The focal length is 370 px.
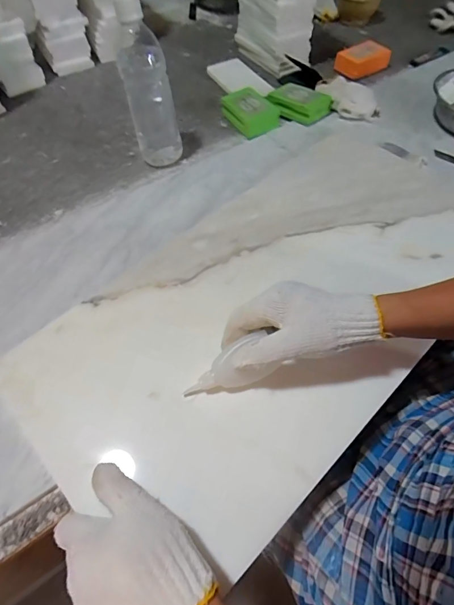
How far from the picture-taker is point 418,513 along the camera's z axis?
0.300 m

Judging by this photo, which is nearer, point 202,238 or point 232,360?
point 232,360

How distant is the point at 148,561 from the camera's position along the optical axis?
0.245 m

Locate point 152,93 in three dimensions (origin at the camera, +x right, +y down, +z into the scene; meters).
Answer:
(-0.103, -0.288, 0.509)

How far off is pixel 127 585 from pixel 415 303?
11.90 inches

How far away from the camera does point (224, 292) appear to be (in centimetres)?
42.6

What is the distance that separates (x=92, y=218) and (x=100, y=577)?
41.6 cm

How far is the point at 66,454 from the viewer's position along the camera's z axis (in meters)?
0.333

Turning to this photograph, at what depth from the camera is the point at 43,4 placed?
67.3 centimetres

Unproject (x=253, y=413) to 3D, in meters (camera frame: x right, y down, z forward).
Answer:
(0.026, 0.106, 0.354)

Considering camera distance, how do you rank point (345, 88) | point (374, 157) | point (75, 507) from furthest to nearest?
point (345, 88), point (374, 157), point (75, 507)

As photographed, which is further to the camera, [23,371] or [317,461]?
[23,371]

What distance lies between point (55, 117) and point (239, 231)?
1.467 feet

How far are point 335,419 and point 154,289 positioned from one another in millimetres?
240

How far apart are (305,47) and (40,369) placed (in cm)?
75.2

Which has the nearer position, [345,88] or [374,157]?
[374,157]

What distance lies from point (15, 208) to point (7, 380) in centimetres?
28.6

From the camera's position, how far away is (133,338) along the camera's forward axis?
1.302ft

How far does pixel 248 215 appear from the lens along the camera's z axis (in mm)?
496

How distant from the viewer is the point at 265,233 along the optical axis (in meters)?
0.475

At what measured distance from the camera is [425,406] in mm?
424

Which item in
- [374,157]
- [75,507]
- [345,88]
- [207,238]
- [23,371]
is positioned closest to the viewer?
[75,507]

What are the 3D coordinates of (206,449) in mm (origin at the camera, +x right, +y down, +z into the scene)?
(-18, 133, 333)
